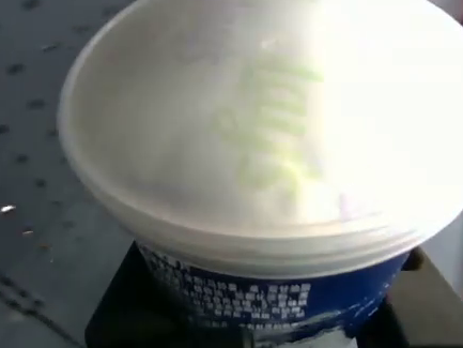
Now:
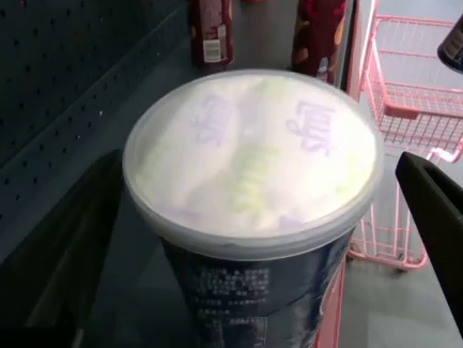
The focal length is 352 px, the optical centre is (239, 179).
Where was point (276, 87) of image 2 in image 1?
moved
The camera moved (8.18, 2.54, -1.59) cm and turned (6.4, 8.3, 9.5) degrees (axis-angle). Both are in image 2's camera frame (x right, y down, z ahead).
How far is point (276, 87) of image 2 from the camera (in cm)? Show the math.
Same point in image 1: it moved, so can't triangulate
Depth ≈ 11.3 cm
